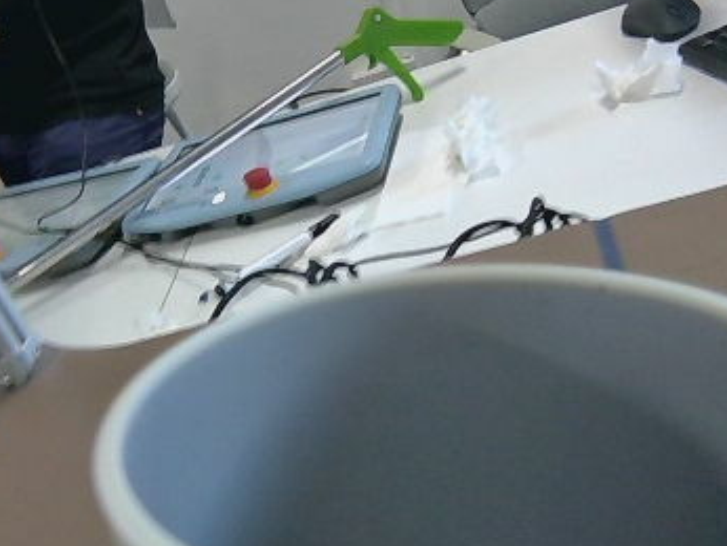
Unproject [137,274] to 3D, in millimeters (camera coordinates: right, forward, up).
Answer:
(-225, 974, -1)

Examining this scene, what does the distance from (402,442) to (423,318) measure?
0.020 m

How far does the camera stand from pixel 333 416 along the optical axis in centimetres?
14.6

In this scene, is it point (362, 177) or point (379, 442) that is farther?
point (362, 177)

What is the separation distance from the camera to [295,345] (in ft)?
0.460

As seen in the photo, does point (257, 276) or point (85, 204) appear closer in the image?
point (257, 276)

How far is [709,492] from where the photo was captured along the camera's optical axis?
13.7cm

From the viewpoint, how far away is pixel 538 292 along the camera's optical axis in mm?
143

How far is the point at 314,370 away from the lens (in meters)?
0.142

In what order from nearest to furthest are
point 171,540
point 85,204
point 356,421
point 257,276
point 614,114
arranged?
point 171,540, point 356,421, point 257,276, point 614,114, point 85,204

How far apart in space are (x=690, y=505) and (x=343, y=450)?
5.1 cm

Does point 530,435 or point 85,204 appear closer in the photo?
point 530,435

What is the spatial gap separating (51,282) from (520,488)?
3.076 ft

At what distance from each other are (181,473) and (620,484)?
6.5 centimetres

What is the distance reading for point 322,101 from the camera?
1136 mm

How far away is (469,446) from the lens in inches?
5.95

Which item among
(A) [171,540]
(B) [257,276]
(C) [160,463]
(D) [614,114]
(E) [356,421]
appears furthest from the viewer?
(D) [614,114]

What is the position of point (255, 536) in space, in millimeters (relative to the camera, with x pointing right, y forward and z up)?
(-16, 143, -39)

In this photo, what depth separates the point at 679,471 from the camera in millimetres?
140

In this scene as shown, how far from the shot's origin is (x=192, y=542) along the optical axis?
0.133 m

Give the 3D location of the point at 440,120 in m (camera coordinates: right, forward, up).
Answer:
(0.084, 1.055, 0.166)

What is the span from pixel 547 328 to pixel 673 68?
0.848 meters
